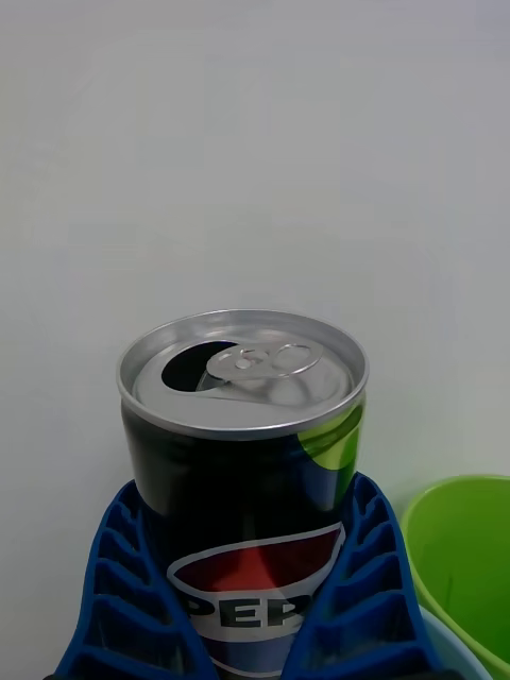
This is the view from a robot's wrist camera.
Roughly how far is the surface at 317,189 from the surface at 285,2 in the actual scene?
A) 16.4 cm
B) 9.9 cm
B) 9.9 cm
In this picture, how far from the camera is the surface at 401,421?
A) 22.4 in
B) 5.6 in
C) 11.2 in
C) 11.2 in
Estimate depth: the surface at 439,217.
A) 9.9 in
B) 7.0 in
A) 9.9 in
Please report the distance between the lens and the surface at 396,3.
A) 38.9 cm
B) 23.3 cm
B) 23.3 cm
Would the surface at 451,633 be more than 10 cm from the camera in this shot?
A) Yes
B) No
A) Yes
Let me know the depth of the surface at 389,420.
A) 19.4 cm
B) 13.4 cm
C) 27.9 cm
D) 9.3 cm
C) 27.9 cm
